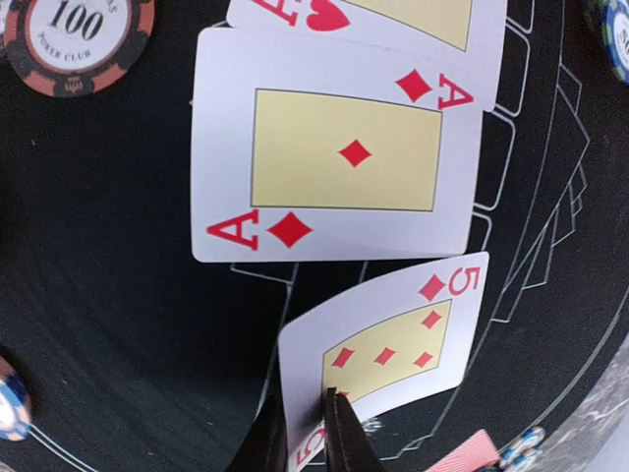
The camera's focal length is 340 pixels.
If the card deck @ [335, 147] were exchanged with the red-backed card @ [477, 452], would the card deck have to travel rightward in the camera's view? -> Yes
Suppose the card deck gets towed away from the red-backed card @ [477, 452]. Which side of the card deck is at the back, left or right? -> Right
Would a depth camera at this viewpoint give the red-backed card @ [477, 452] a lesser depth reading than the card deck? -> No
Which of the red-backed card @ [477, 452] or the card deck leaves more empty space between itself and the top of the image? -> The red-backed card
